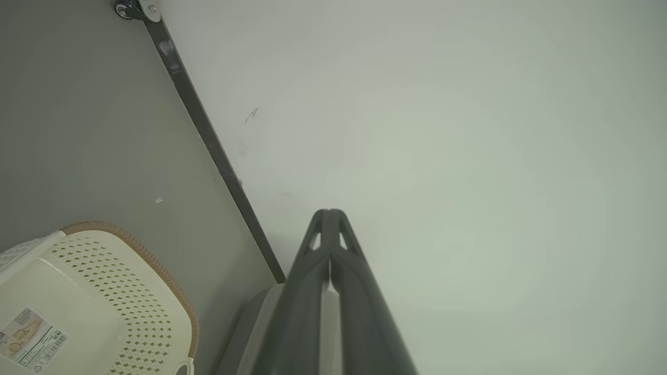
### How far into the scene is the spot at (191, 292), counting from the camera? No need to be exact.
59 centimetres

### Say whether the spot at (93, 266) is located less than 20 centimetres from the camera that shot this. Write 1 for yes and 0 for no.
0

### Is the gap between the camera and the spot at (189, 288) smaller than 30 centimetres? Write 1 for yes and 0 for no.
0

### the depth at the spot at (511, 217)? No need to be exact.
73 centimetres

### What is the depth value of the spot at (577, 271)? No need to be exact.
80 centimetres

### From this vantage point, how far off is the spot at (393, 165)? No need to be exact.
69 centimetres

### Camera distance of the spot at (503, 265)? No need to be exact.
83 centimetres

### Judging from the image, how far is the spot at (511, 217) from the spot at (503, 265)? No need to be exact.
20 centimetres

